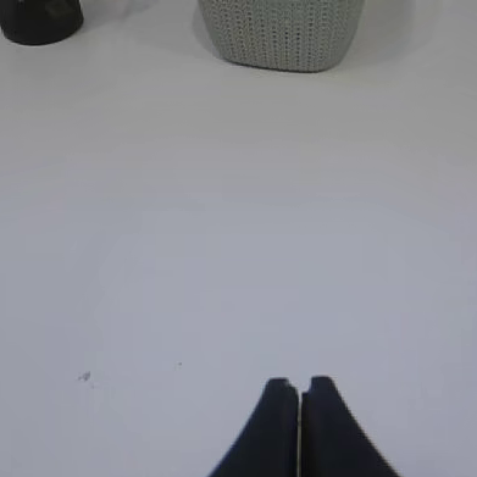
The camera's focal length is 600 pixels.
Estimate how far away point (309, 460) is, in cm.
9.3
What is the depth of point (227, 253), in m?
0.427
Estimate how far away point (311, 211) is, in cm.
45.2
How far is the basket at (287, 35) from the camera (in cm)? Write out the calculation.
Physical span ≈ 13.1 cm
Opposite edges: (210, 35), (353, 35)
Span in pixels = 353 - 210 = 143 px
Distance = focal length · physical span / span in pixels = 600 · 13.1 / 143 = 55.0 cm
